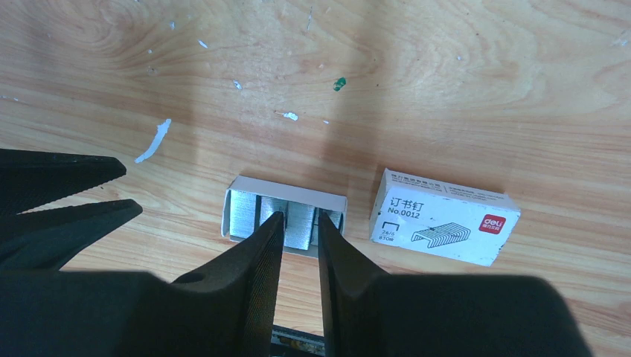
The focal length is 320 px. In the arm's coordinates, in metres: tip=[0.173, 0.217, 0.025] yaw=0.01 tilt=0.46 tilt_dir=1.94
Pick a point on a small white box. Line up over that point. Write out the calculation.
Small white box: at (446, 219)
Going straight down, the gripper lands at: (300, 216)
Offset right in the picture ≈ 0.063 m
Offset up in the picture ≈ 0.009 m
Picture right, in the arm's axes = (cos(yaw), sin(yaw)) = (cos(0.01), sin(0.01)) = (1.000, 0.010)
Picture up, in the arm's axes = (-sin(yaw), cos(yaw)) = (-0.010, 1.000)
Move = offset right · picture right + offset up · picture up = 0.063 · (1.000, 0.010) + 0.009 · (-0.010, 1.000) = (0.063, 0.010) m
Goal = tip + move = (0.173, 0.217) + (0.063, 0.010) = (0.236, 0.227) m
Length of the move = √(0.063² + 0.010²) = 0.064 m
Already lined up (within 0.02 m)? 0.064 ≥ 0.02, so no
